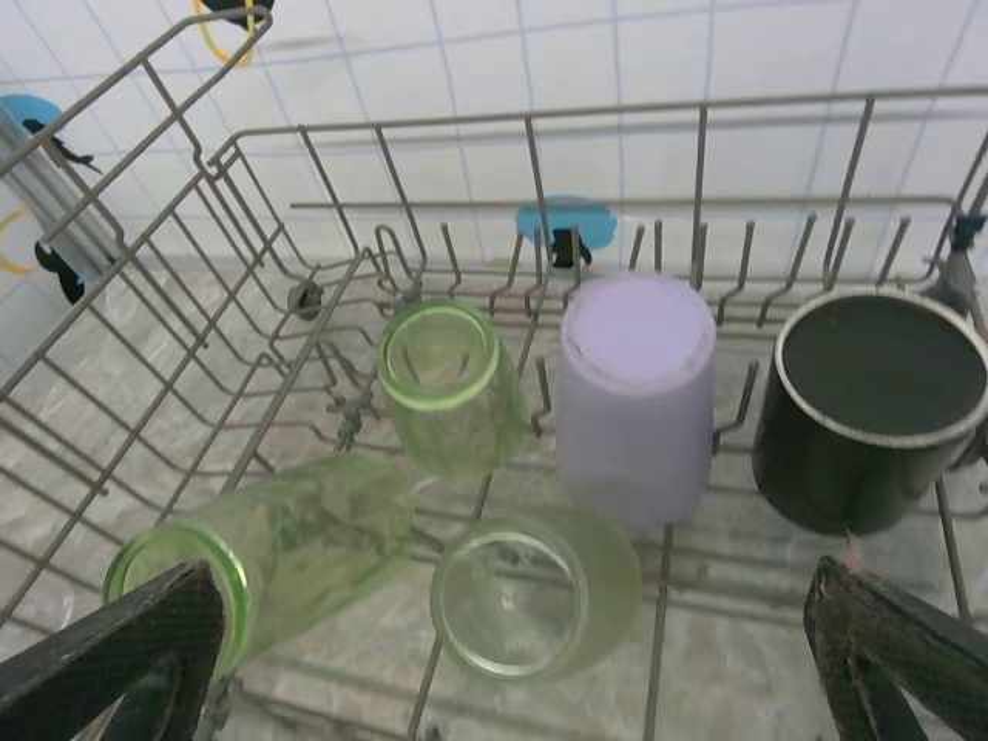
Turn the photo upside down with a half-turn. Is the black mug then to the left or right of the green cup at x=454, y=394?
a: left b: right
a
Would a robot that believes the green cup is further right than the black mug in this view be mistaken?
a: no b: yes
b
